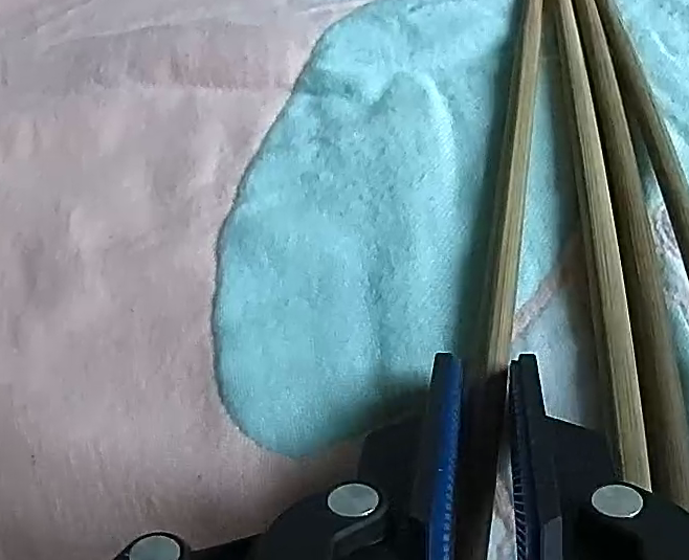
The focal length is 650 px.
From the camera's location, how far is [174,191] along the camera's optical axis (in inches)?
6.85

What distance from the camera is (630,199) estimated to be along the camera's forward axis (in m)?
0.146

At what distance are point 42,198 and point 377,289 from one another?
11.0cm

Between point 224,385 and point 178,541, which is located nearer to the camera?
point 178,541

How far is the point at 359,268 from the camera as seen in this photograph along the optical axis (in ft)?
0.494

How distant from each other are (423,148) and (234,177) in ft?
0.170

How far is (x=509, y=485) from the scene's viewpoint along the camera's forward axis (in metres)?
0.121

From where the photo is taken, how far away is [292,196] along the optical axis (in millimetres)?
166

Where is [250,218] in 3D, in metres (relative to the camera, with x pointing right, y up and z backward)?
(-0.024, 0.015, -0.164)

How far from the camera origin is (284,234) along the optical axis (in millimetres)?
159

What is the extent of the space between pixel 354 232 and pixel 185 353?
0.163 ft

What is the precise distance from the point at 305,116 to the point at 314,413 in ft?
0.292

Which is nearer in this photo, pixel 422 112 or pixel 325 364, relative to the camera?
pixel 325 364

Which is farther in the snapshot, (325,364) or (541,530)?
(325,364)

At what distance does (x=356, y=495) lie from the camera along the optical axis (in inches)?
3.30

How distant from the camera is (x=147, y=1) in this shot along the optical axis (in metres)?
0.237

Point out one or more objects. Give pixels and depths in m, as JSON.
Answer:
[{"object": "towel", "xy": [65, 163], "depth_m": 0.189}]

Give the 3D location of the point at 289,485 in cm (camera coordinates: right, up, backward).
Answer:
(-1.2, -4.1, -12.5)
